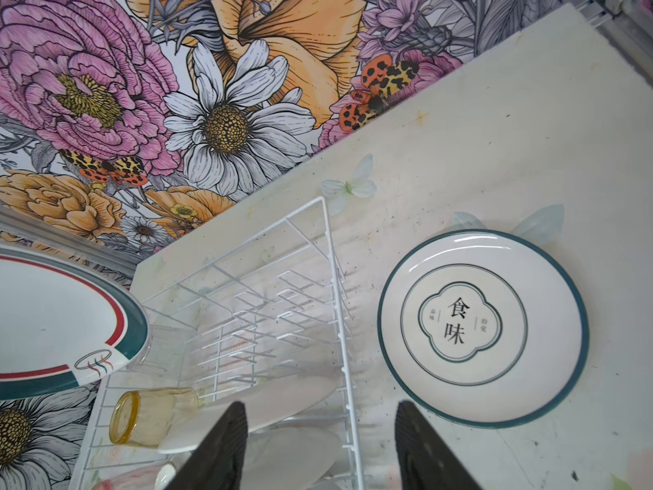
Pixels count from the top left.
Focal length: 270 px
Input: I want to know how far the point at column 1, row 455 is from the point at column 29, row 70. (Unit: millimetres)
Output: That's roughly 746 millimetres.
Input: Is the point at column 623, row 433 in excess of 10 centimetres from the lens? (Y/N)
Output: Y
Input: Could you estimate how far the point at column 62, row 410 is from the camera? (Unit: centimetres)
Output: Estimated at 66.6 centimetres.
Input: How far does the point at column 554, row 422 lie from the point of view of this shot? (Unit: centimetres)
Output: Roughly 21.8 centimetres from the viewpoint.
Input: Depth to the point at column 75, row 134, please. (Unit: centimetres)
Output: It's 52.4 centimetres away.
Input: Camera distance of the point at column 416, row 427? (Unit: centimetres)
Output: I'd say 7.6 centimetres.
